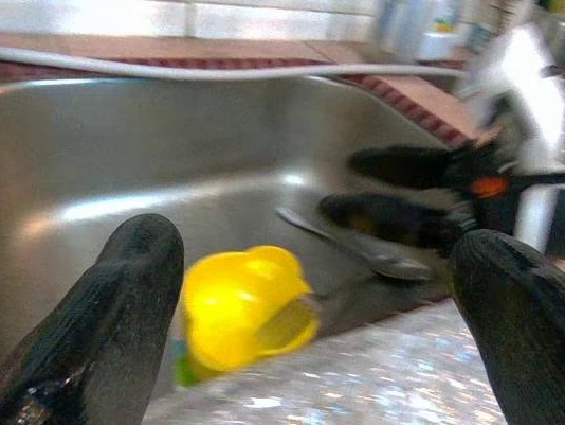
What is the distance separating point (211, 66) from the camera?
42.3cm

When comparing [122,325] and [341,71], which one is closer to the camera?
[122,325]

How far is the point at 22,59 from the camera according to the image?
34.7cm

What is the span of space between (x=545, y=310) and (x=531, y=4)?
693mm

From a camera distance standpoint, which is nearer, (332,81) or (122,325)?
(122,325)

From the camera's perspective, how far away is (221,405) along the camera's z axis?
0.437 feet

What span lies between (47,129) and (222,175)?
186 mm

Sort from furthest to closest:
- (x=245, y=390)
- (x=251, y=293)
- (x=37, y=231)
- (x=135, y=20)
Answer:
(x=135, y=20) > (x=37, y=231) > (x=251, y=293) > (x=245, y=390)

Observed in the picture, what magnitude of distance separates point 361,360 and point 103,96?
1.098ft

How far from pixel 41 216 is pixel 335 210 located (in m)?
0.291

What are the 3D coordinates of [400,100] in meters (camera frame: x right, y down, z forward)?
(0.124, -0.118, 0.449)

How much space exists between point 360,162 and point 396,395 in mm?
197

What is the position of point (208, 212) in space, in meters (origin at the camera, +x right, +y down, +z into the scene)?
(-0.081, 0.000, 0.474)

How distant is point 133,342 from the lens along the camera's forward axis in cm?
7.3

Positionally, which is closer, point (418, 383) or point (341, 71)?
point (418, 383)

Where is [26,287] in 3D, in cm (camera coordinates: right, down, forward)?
(-21.0, 6.2, 34.9)

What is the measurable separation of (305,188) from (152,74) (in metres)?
0.222

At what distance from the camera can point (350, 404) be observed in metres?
0.139

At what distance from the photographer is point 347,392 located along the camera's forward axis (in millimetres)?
142

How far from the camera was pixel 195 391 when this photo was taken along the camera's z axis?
13.7 centimetres

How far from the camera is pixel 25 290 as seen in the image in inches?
13.63

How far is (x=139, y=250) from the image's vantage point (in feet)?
0.279

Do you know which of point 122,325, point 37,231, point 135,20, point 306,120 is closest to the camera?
point 122,325
